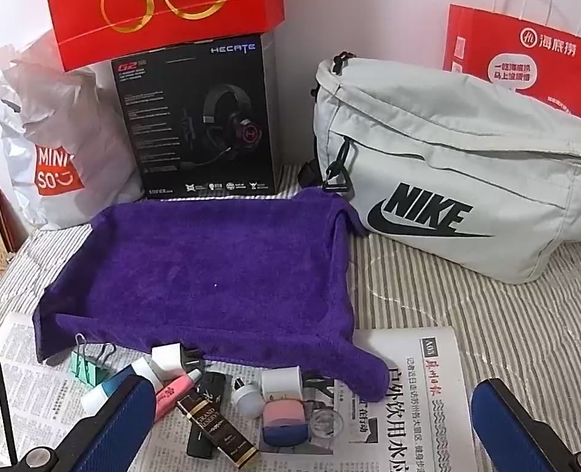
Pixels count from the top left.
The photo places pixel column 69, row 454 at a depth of 6 centimeters.
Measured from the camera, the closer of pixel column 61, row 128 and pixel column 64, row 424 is pixel column 64, row 424.
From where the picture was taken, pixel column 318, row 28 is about 47 centimeters away.
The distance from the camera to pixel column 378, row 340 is 33 centimeters.
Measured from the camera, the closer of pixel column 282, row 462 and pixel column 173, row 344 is pixel column 282, row 462.
